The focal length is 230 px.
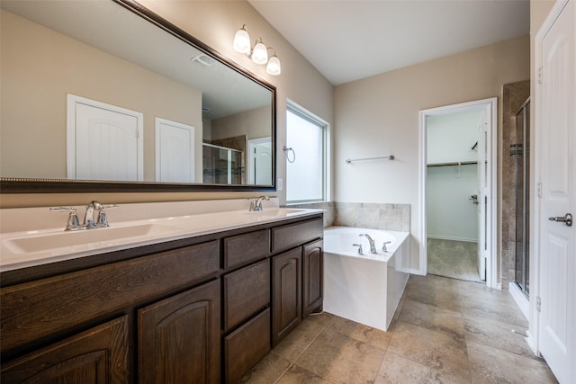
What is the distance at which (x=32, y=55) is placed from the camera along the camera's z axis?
0.94m

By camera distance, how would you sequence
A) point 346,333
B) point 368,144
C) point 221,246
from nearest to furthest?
point 221,246, point 346,333, point 368,144

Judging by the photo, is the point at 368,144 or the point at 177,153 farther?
the point at 368,144

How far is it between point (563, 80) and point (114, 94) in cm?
226

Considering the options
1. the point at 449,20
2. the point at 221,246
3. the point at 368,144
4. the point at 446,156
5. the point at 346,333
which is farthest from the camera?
the point at 446,156

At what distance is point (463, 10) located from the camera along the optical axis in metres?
1.99

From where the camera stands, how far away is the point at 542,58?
1.40 meters

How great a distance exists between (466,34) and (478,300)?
2556 mm

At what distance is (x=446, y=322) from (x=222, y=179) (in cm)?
205

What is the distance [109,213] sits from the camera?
1.11 metres

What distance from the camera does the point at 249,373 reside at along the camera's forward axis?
1331 mm

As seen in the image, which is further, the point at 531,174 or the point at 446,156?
the point at 446,156

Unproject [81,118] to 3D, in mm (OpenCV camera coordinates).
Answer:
(-930, -332, 1052)

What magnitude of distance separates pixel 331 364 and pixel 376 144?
252 cm

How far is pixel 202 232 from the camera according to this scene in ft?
3.23

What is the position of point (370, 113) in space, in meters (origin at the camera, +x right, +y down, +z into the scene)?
(1.10, -1.04, 3.12)

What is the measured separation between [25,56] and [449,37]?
10.4 feet

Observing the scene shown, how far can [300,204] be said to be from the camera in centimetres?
266

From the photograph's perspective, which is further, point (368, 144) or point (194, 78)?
point (368, 144)

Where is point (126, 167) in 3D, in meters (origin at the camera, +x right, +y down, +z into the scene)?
(-0.83, -0.12, 1.20)

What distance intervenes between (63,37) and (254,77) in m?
1.21

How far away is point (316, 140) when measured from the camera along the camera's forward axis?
124 inches

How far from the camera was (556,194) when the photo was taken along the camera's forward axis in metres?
1.25
